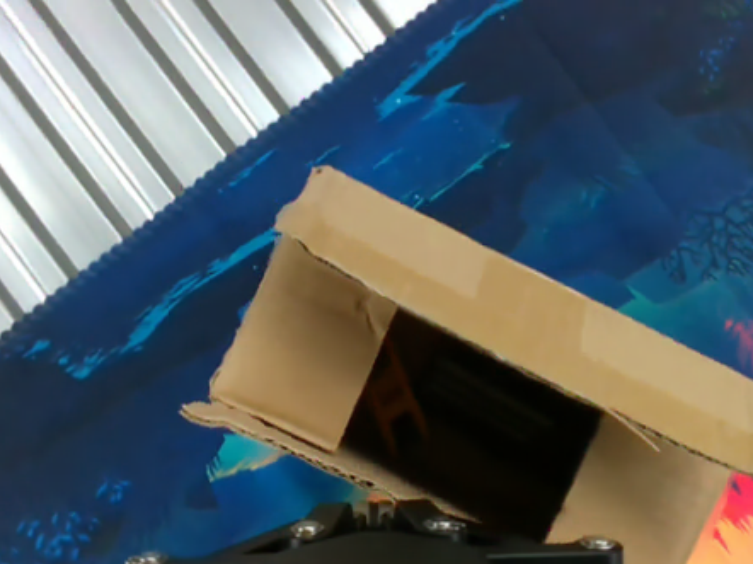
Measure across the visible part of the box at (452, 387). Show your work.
True size ~ 20.6 cm
Edges: (258, 292), (709, 514)
Apparent size = sqrt((709 - 258)**2 + (514 - 292)**2) = 503 px
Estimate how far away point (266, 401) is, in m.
0.32
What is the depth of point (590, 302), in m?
0.32
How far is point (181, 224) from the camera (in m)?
0.46
